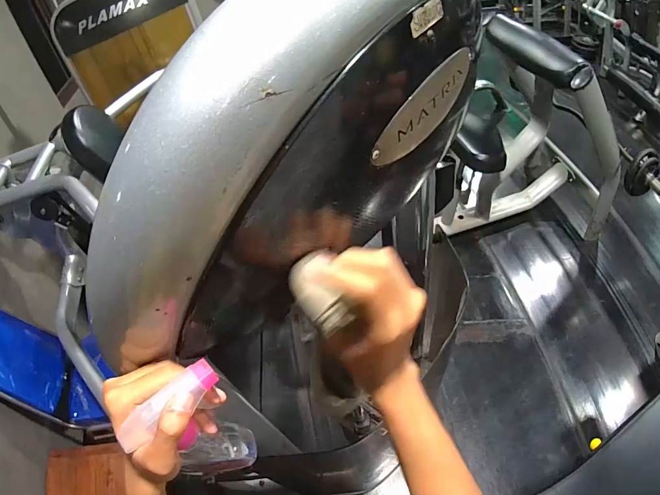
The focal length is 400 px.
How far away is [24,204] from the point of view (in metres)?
1.034

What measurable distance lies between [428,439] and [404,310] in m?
0.141

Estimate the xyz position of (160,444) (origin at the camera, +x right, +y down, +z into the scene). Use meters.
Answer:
(-0.103, 0.128, 0.214)

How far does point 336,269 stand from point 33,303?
179.4 cm

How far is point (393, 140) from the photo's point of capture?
0.270 meters

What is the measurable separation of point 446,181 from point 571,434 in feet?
3.721

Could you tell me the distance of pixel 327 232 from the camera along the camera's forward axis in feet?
0.991

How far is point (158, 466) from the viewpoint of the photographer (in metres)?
0.215

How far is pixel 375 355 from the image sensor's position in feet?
0.977

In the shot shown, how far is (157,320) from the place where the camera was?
0.252m

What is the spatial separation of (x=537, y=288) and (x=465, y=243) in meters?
0.419

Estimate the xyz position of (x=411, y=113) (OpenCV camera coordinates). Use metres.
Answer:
(0.061, -0.096, 0.272)

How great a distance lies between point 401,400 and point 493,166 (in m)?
1.274

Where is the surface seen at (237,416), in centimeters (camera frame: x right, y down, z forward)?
(-18.9, 36.8, 78.6)

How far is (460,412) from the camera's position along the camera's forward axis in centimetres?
136.0

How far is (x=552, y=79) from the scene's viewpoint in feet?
3.808

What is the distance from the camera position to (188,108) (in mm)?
178
